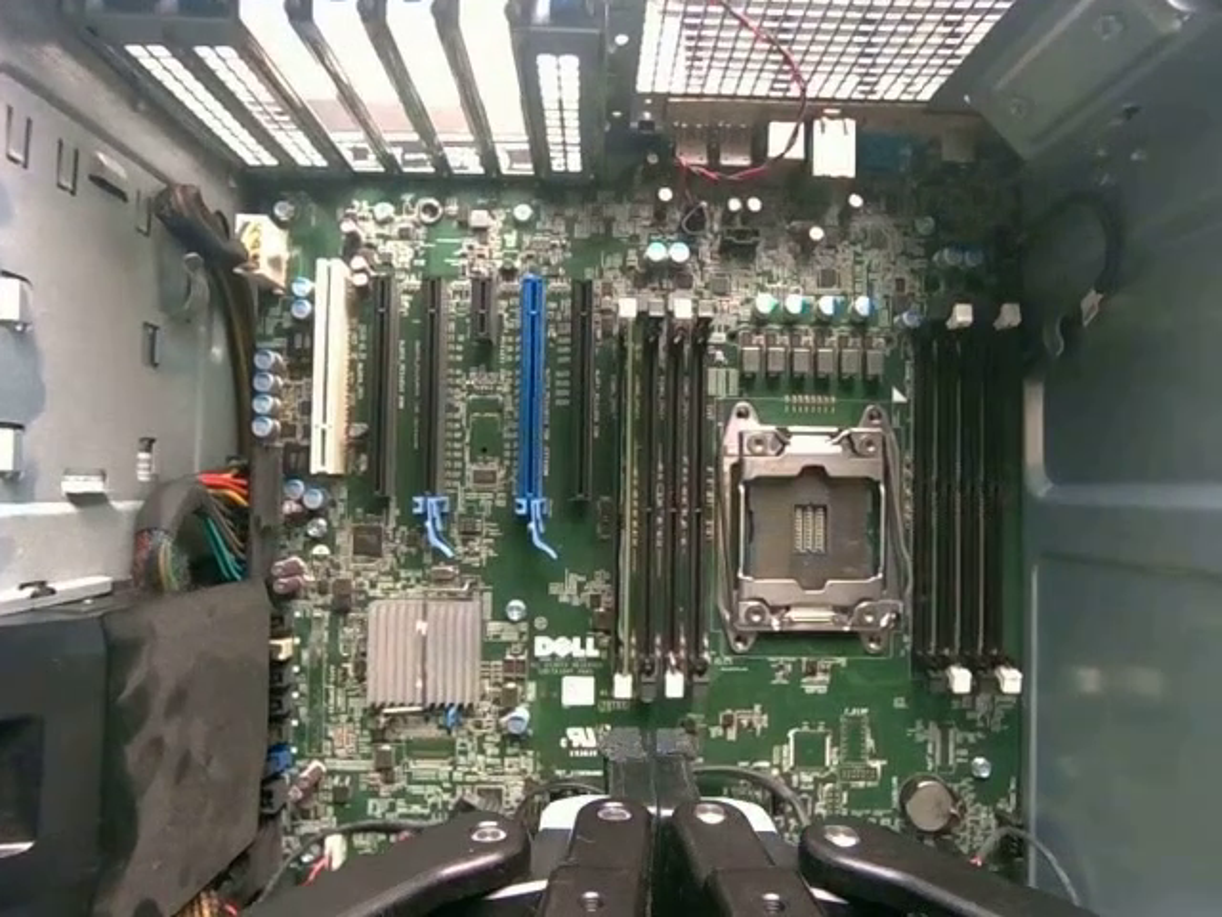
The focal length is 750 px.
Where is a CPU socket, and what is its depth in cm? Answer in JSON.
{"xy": [804, 535], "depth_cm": 31.5}
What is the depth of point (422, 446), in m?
0.309
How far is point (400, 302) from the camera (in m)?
0.317
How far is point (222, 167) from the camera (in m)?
0.298
